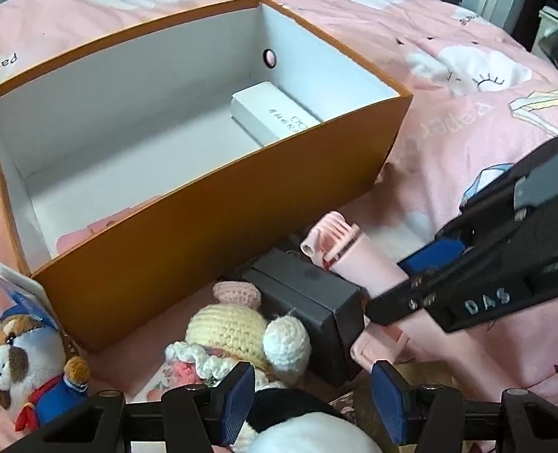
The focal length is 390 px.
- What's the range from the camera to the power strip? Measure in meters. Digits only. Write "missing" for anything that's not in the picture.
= missing
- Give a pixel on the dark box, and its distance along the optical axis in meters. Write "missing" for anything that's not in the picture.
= [309, 294], 0.223 metres
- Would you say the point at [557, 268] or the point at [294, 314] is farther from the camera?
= point at [294, 314]
